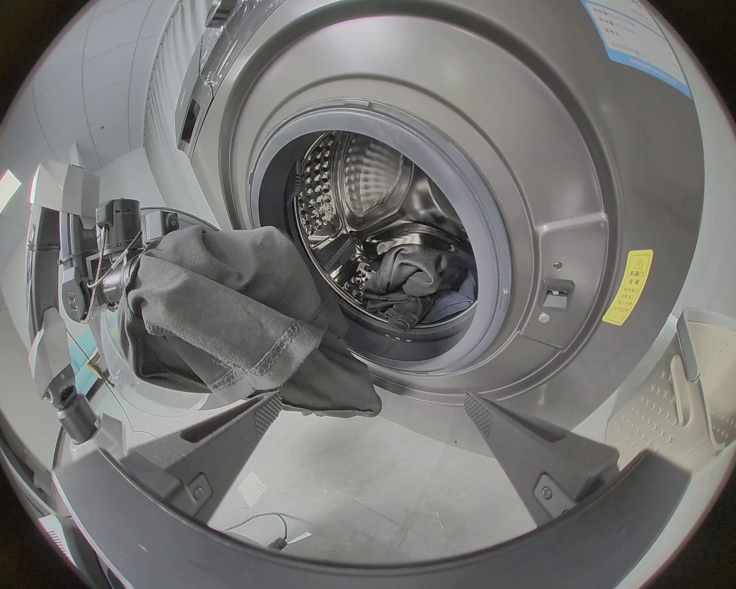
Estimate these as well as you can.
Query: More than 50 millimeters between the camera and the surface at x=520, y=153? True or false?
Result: true
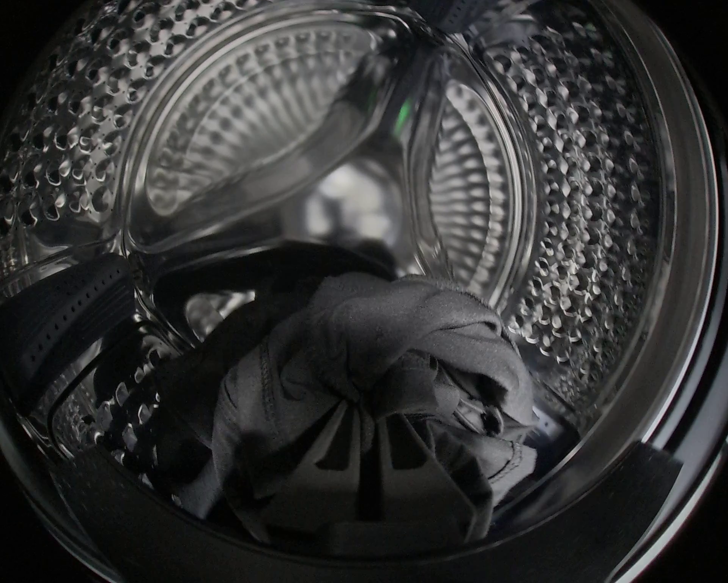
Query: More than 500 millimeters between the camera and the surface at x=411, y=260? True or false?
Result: false
